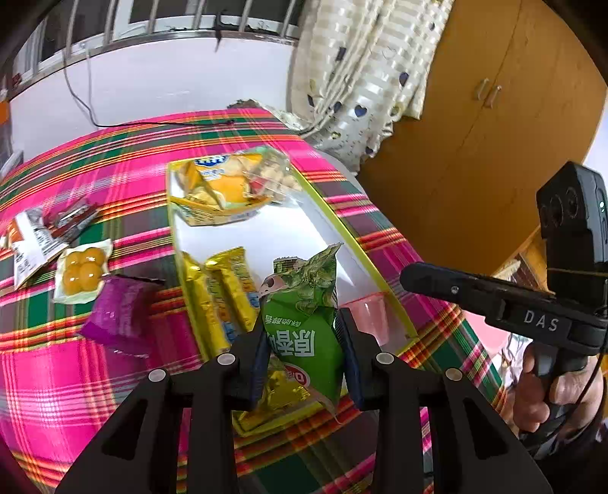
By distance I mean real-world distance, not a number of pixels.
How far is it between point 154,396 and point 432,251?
1.018 metres

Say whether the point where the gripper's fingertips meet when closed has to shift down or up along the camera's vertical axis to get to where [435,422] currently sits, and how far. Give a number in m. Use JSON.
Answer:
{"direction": "down", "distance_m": 0.021}

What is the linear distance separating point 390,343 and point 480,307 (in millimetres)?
91

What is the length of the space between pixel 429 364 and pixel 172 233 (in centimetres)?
26.6

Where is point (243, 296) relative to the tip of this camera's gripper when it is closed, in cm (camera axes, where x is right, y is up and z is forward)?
(-4.2, 0.6, 3.2)

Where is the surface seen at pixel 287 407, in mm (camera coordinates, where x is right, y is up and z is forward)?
(-10, -100, 130)

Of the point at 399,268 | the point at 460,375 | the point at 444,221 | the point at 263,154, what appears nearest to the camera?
the point at 460,375

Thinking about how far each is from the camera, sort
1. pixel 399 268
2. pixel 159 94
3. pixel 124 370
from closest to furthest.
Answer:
pixel 124 370 < pixel 399 268 < pixel 159 94

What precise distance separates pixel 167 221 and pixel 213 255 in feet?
0.276

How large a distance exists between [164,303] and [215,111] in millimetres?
497

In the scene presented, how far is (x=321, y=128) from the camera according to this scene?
75.2 centimetres

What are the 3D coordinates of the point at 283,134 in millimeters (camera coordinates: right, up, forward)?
(-39, 247, 432)

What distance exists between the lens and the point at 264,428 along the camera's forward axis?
10.7 centimetres

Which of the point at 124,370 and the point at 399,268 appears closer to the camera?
the point at 124,370

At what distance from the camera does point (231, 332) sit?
143 millimetres

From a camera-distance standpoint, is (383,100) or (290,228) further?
(383,100)

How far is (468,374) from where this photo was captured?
18.6cm

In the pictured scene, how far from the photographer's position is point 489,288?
0.091 meters

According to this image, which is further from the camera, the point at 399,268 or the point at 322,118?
the point at 322,118

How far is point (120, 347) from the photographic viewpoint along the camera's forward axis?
4.53 inches

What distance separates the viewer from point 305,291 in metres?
0.095

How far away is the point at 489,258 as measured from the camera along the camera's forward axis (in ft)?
2.147

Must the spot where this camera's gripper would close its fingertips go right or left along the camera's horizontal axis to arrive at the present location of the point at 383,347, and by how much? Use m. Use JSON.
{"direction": "right", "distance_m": 0.065}

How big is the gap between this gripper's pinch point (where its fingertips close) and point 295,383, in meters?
0.051

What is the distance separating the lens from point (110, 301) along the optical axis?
0.121 m

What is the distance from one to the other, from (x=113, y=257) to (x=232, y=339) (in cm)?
15.3

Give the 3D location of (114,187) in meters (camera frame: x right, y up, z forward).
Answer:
(-0.252, 0.091, 0.229)
